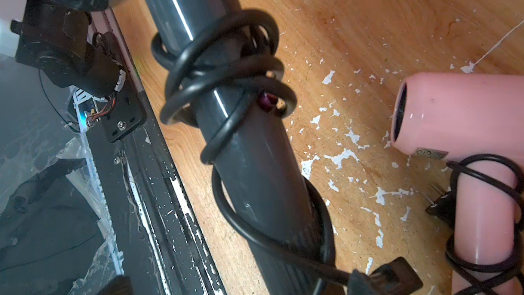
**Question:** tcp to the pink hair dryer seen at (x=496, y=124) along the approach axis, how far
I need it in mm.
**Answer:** 116 mm

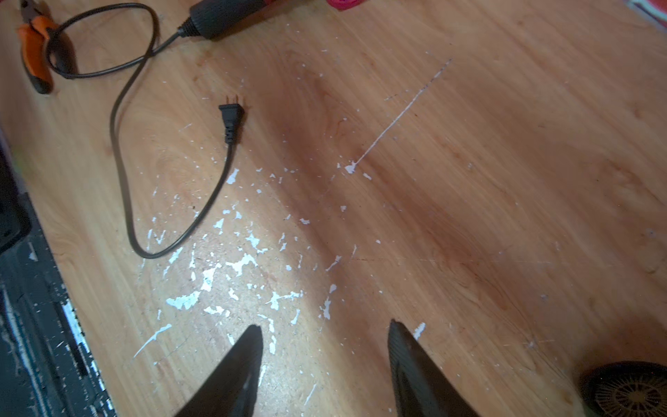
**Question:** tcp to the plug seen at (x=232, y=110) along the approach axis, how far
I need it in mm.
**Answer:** 233 mm

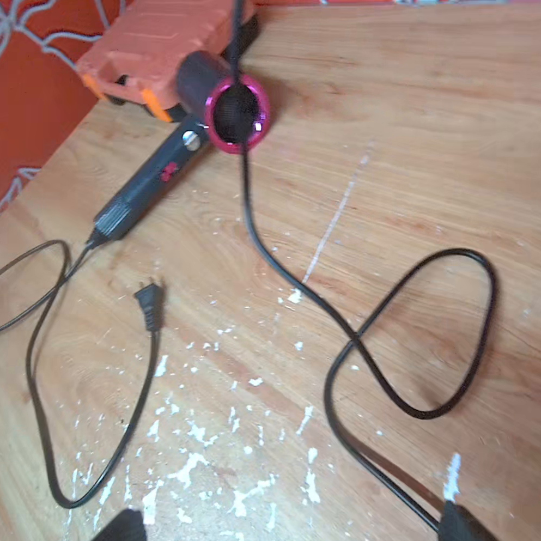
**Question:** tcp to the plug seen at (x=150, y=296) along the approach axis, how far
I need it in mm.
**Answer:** 275 mm

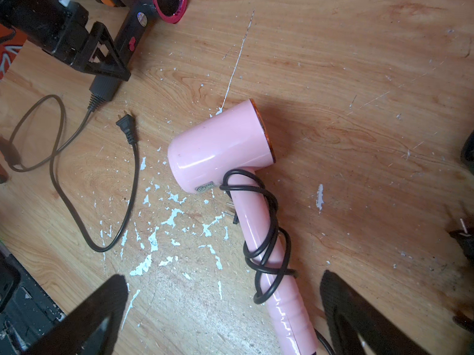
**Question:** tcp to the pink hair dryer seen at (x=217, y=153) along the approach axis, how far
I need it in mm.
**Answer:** 137 mm

